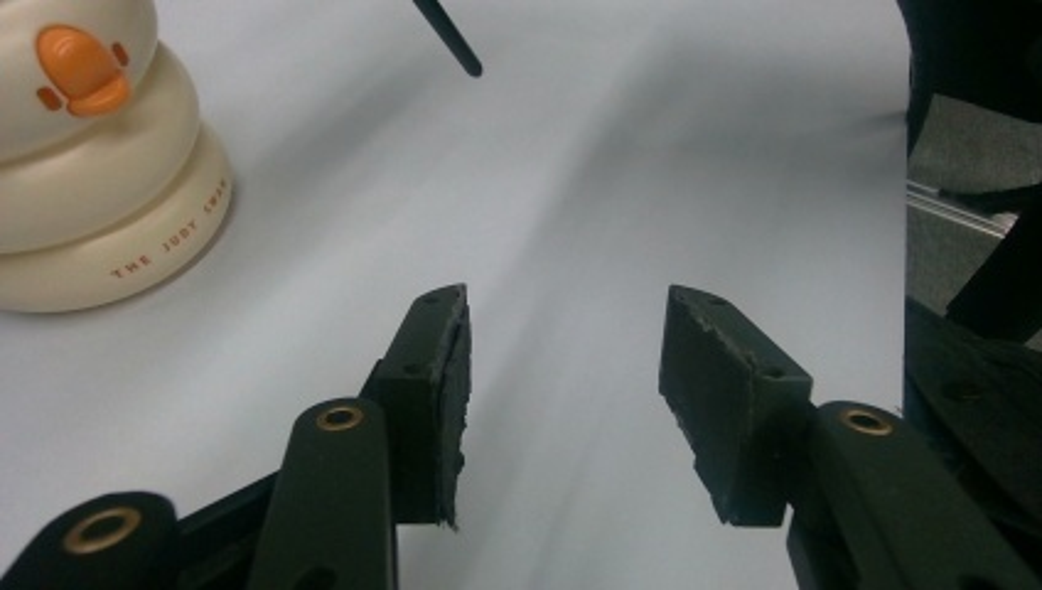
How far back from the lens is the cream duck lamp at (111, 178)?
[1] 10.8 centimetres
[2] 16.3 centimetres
2
